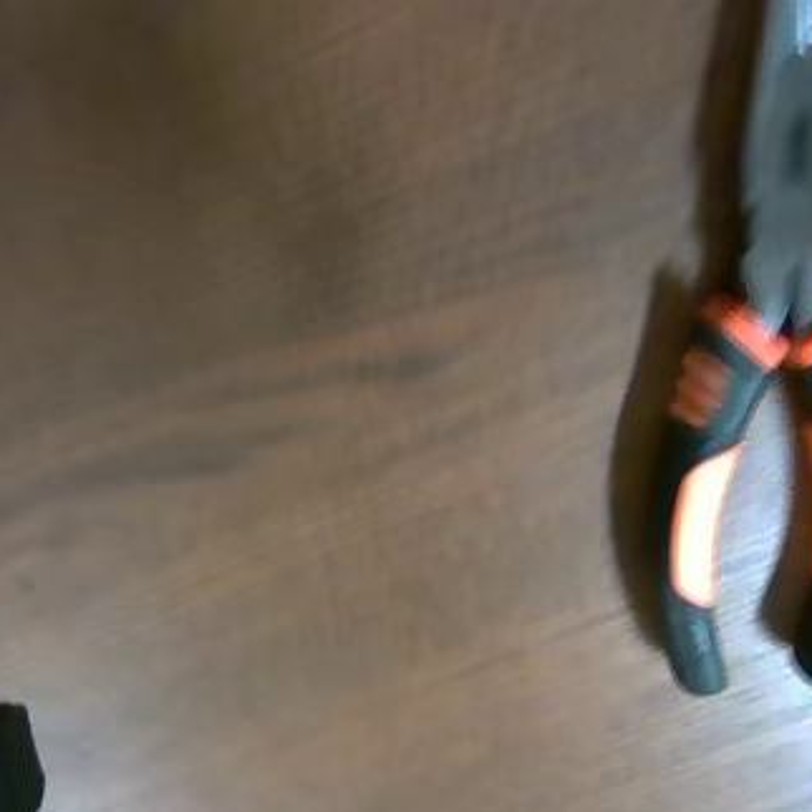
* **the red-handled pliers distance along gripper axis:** 9.0 cm
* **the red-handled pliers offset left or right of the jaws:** 7.2 cm right
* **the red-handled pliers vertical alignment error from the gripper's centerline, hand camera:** 2.6 cm up
